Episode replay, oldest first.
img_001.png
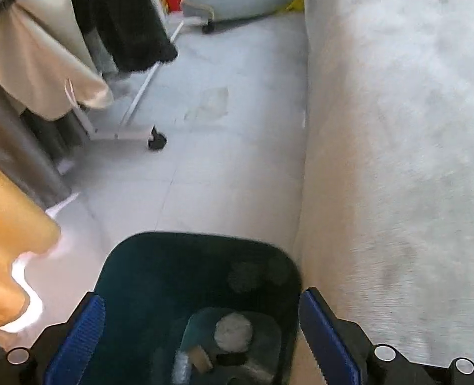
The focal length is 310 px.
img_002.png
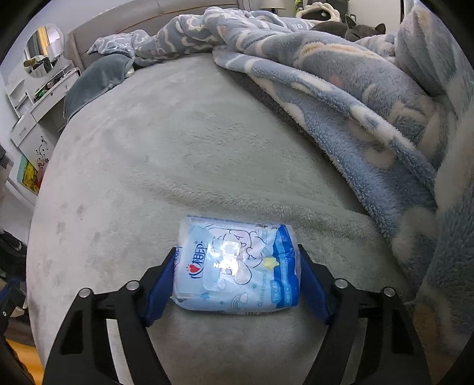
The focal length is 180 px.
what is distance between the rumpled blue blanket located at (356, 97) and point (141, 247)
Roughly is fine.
22 centimeters
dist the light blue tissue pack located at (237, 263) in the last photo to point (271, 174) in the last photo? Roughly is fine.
8 centimeters
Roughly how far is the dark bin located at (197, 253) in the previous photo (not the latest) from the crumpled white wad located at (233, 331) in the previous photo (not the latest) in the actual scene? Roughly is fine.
21 centimeters
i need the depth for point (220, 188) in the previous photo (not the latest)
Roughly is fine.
70 centimeters
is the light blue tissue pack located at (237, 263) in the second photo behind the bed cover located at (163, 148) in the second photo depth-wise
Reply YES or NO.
NO
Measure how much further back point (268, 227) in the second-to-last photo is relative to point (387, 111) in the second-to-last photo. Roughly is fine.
43 centimeters
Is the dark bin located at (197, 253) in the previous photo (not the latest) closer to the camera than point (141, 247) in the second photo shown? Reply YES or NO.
NO
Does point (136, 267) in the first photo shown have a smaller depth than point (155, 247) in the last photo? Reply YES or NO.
NO
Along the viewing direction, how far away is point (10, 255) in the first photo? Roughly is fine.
58 centimeters
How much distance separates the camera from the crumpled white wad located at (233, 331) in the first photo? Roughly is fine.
48 centimeters
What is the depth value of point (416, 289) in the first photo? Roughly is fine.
13 centimeters
